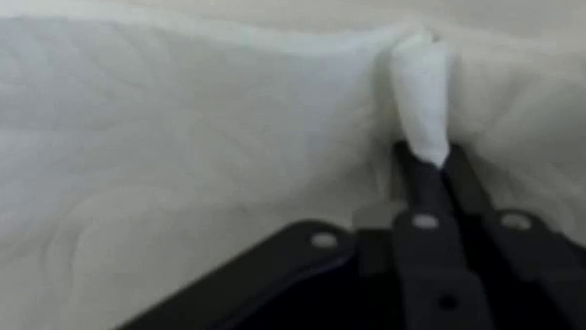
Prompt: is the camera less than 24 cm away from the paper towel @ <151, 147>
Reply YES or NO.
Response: YES.

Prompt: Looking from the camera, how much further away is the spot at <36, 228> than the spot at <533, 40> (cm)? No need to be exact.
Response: 3

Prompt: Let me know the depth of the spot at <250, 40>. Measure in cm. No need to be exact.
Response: 15

